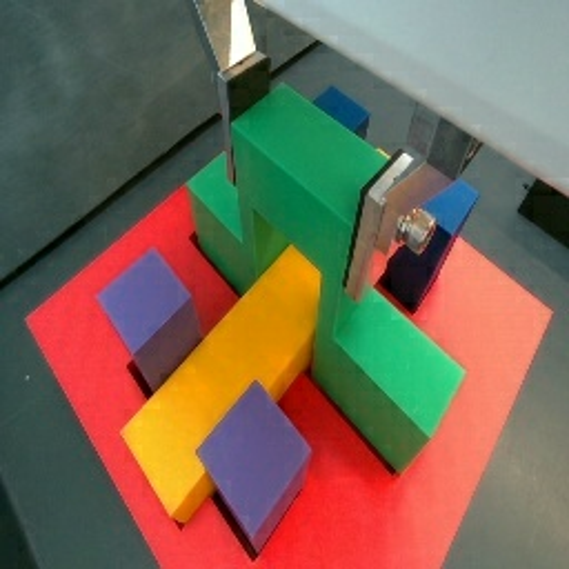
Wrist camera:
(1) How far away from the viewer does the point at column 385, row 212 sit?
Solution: roughly 104 mm
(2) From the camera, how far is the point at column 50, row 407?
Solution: roughly 239 mm
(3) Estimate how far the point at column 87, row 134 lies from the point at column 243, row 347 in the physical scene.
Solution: roughly 233 mm
